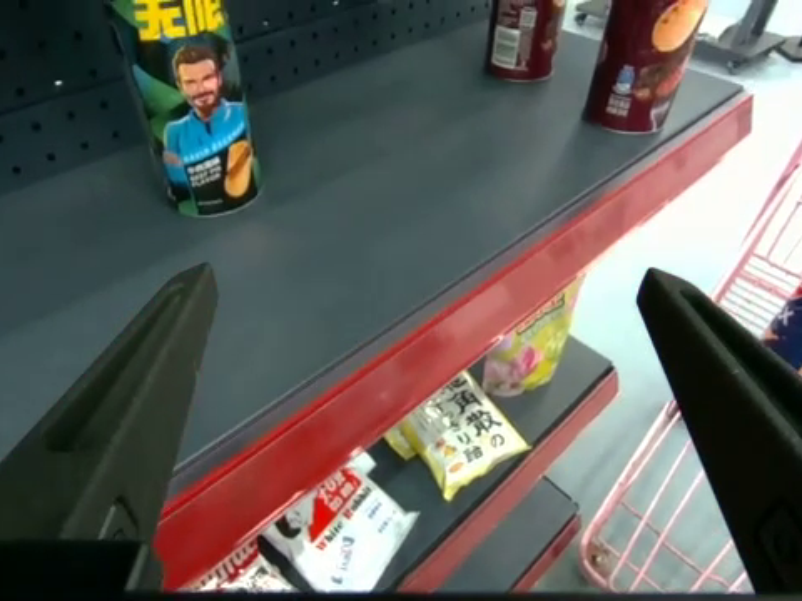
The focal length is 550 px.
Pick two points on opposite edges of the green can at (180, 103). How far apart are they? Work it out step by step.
Real size ~ 6.0 cm
Endpoints: (144, 113), (243, 87)
Size in pixels = sqrt((243 - 144)**2 + (113 - 87)**2) = 102 px
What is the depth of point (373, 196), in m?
0.388
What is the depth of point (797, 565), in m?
0.078
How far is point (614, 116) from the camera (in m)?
0.436
